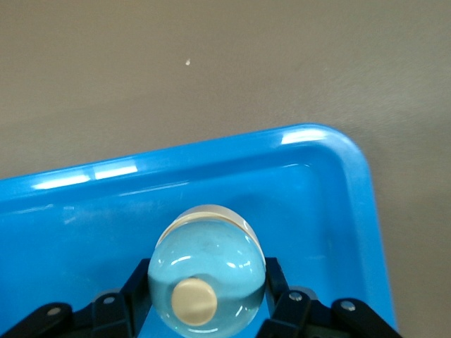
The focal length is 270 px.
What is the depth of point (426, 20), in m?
0.18
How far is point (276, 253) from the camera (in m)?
0.19
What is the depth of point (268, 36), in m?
0.19
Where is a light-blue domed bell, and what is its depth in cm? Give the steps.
Position in the image: (207, 271)
Opposite edges: (148, 271), (266, 271)
Apparent span = 266 - 148 = 118 px
True span ≈ 5.6 cm
Depth = focal length * true span / apparent span = 270 * 5.6 / 118 = 12.8 cm
